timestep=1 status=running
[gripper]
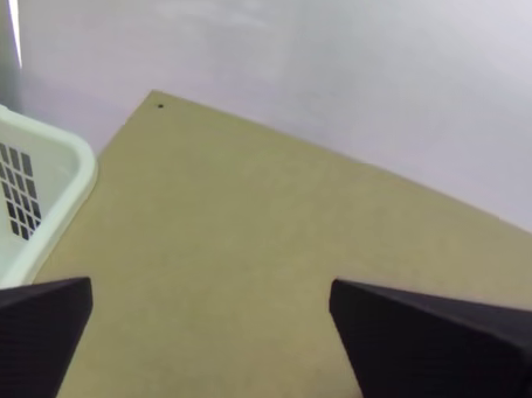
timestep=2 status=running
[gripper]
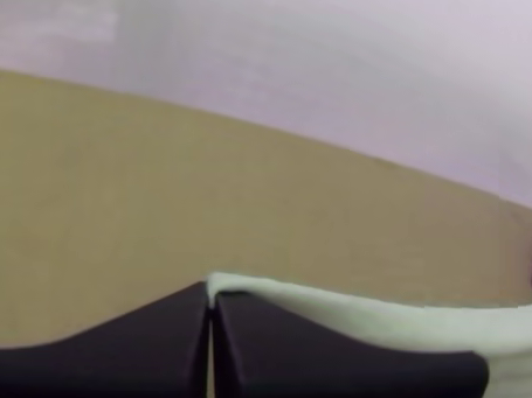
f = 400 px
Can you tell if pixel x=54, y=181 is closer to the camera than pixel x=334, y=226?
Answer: yes
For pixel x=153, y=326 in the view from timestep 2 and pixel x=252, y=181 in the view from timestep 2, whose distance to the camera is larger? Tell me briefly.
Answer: My answer is pixel x=252, y=181 in the view from timestep 2.
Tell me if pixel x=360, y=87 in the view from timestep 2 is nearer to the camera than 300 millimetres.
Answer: no
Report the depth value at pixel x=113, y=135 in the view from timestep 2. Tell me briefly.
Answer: Approximately 428 millimetres.
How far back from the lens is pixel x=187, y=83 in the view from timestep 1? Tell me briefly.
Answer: Roughly 607 millimetres from the viewpoint.
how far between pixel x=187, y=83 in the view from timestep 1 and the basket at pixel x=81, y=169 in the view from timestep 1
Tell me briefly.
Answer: My estimate is 291 millimetres.
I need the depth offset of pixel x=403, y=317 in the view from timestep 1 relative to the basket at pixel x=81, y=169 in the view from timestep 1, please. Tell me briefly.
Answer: Just about -289 millimetres.
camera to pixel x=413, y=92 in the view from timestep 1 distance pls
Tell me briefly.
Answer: The depth is 519 millimetres.
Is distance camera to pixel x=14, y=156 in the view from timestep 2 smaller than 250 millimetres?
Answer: no
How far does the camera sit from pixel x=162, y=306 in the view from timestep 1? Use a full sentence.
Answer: The camera is 317 millimetres from pixel x=162, y=306 in the view from timestep 1.
